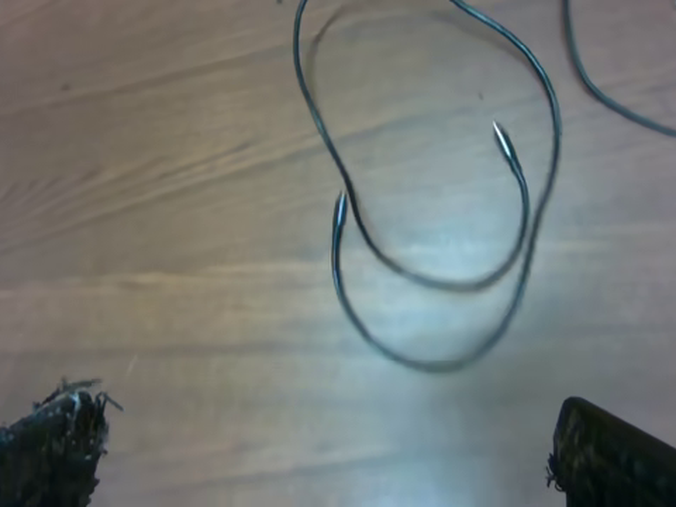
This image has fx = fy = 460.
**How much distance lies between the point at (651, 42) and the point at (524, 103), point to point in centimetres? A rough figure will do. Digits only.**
10

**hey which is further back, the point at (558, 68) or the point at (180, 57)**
point at (180, 57)

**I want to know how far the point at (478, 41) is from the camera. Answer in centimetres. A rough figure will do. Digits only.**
40

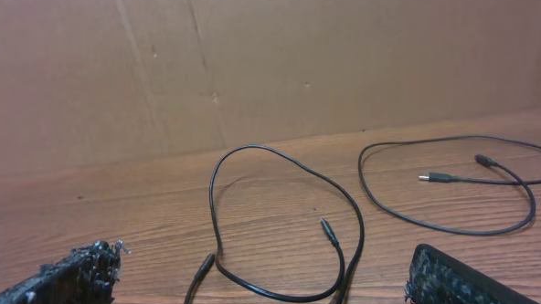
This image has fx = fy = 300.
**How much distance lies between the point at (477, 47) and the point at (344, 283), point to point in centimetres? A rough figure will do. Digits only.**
50

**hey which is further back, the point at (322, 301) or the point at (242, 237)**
point at (242, 237)

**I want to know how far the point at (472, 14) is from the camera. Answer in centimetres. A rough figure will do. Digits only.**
51

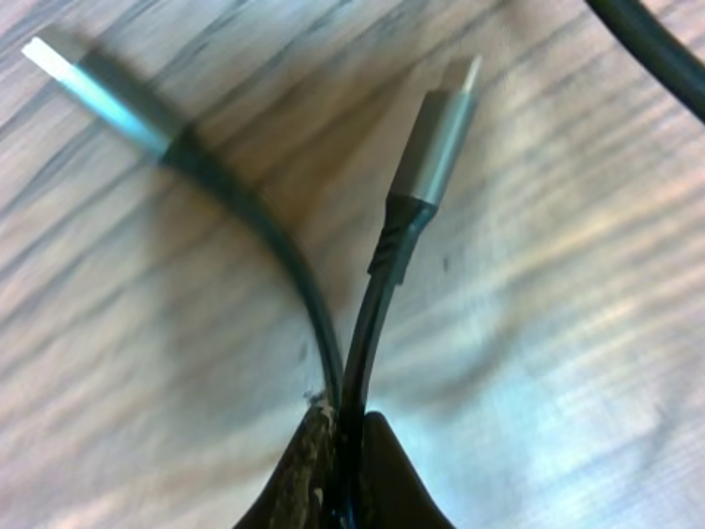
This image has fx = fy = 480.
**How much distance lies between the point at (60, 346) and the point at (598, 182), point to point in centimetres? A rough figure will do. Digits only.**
13

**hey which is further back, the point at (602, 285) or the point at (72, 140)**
point at (602, 285)

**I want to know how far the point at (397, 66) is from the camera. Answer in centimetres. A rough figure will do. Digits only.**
10

